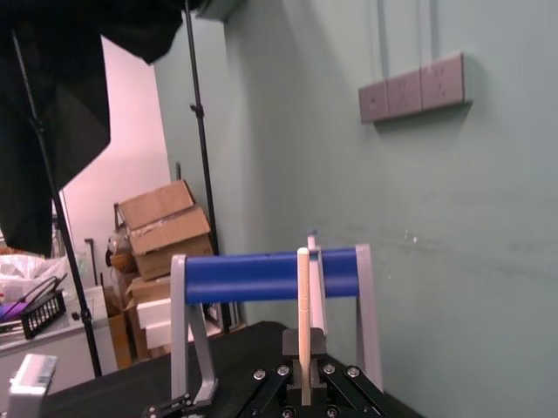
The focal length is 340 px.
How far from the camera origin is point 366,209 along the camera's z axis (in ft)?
3.070

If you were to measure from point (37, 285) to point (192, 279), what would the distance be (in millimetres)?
969

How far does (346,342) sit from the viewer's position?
110.2cm

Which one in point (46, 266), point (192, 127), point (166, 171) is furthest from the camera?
point (166, 171)

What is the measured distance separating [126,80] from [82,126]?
60.70 inches

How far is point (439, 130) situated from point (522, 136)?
0.160 m

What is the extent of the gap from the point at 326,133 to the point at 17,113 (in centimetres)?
91.5

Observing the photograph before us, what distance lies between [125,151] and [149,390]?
2.175m

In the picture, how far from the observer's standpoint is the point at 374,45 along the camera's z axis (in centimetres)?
82.8

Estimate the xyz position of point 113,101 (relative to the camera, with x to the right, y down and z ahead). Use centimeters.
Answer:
(-119.1, -80.0, 240.7)

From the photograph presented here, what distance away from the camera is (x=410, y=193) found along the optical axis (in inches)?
31.87

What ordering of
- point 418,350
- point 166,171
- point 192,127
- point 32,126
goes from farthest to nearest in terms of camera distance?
point 166,171, point 192,127, point 32,126, point 418,350

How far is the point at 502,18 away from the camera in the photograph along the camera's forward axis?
59.4 centimetres

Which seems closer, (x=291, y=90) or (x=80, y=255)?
(x=291, y=90)

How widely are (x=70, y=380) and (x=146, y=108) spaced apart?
1957 mm

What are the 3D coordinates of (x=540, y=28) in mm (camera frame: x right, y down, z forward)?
(417, -302, 553)

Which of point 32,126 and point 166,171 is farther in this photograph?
point 166,171

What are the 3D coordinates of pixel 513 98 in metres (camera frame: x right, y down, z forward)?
(0.406, -0.203, 0.596)

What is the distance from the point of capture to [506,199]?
0.631m

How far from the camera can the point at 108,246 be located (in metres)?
2.238

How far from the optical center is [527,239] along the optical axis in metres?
0.611

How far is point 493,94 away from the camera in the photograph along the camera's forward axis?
0.624 meters

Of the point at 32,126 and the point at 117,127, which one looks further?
the point at 117,127
